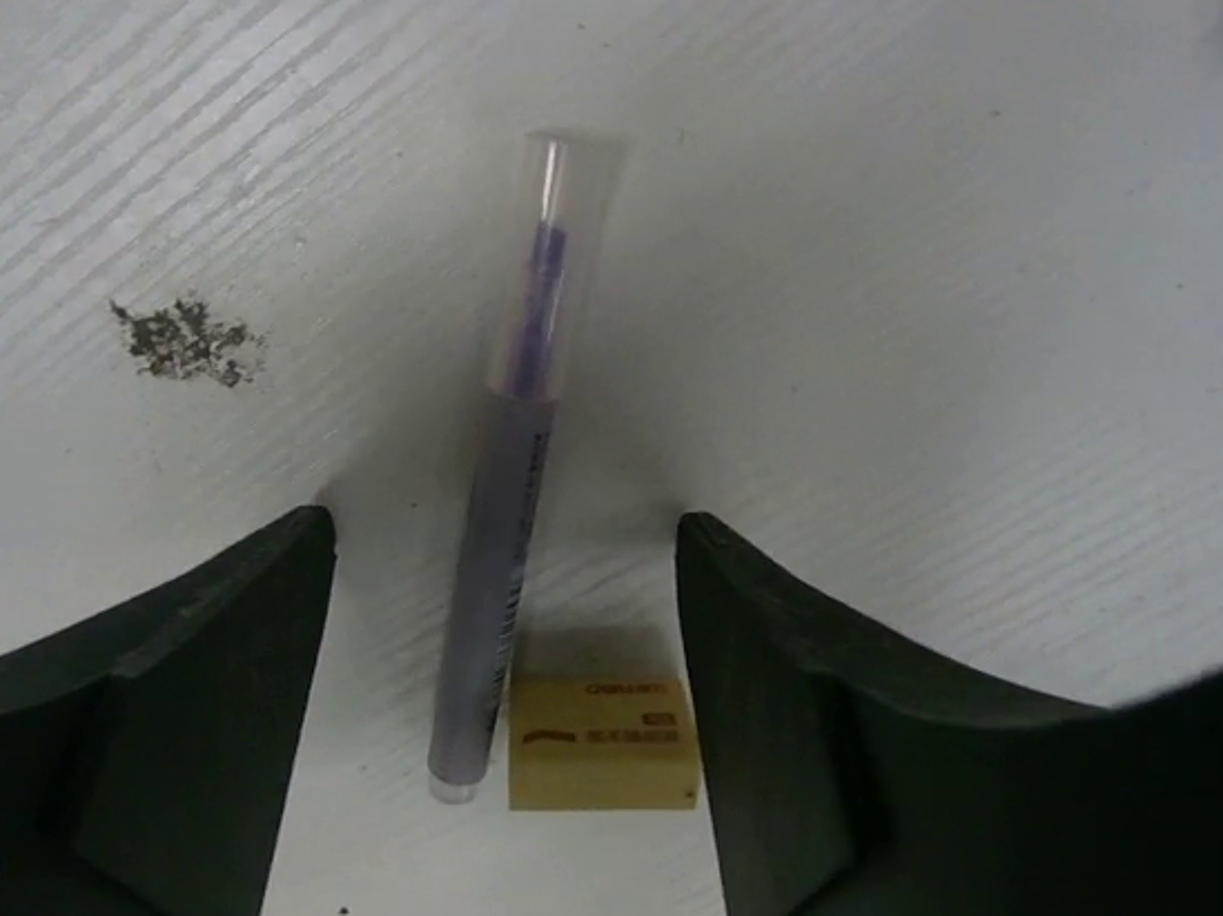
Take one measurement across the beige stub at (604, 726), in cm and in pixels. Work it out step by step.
Real size ≈ 2.2 cm
Edge pixels: (604, 678), (604, 807)
Size in pixels = 807 - 678 = 129 px
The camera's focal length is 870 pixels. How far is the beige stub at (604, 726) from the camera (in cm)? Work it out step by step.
Distance = focal length * real size / size in pixels = 870 * 2.2 / 129 = 14.8 cm
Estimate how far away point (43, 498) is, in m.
0.147
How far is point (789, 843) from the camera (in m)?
0.084
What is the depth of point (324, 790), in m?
0.170
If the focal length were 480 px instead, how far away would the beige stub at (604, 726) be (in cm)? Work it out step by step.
Distance = focal length * real size / size in pixels = 480 * 2.2 / 129 = 8.2 cm
